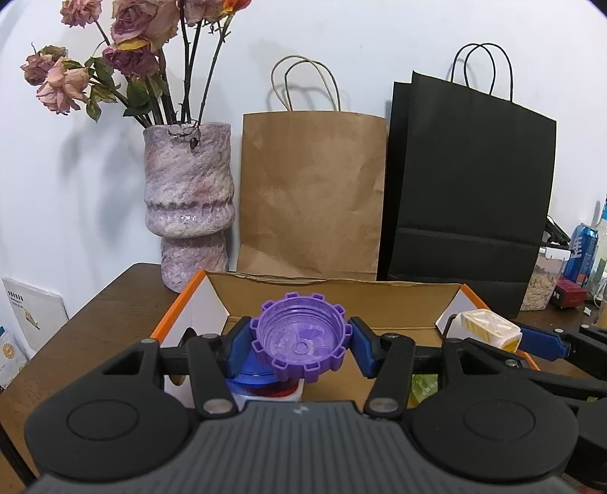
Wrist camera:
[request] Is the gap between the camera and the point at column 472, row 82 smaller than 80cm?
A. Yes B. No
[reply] A
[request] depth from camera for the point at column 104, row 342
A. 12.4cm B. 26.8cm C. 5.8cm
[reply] B
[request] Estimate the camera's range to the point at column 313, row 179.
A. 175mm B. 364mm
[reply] B
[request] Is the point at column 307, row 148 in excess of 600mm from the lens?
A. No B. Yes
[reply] A
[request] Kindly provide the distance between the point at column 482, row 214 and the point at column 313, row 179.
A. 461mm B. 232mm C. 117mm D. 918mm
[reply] B
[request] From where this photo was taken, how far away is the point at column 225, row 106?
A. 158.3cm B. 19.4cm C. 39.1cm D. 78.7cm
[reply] C
